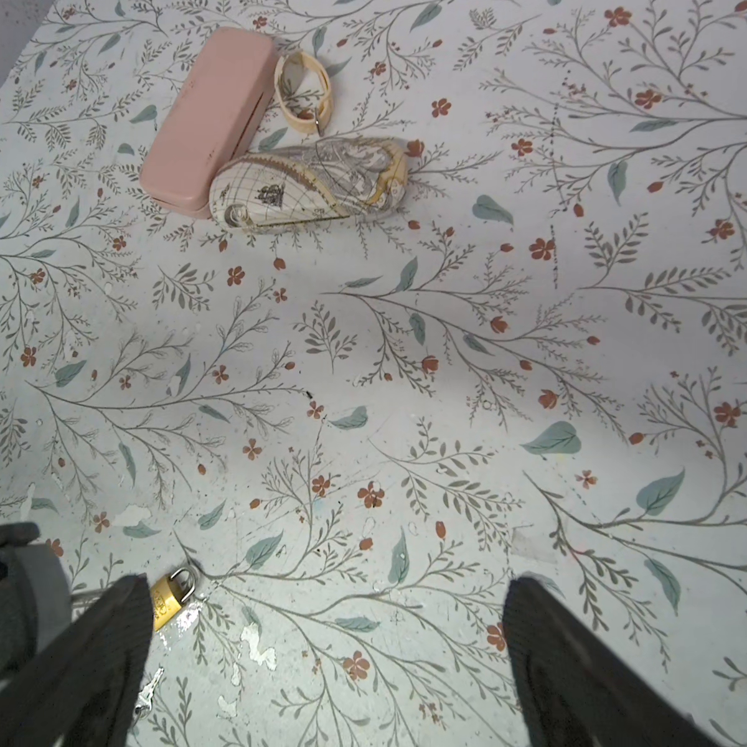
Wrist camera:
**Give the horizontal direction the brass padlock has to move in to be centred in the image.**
right

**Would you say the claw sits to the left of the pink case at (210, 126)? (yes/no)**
no

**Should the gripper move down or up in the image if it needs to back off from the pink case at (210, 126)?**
down

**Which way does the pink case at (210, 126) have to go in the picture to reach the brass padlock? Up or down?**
down

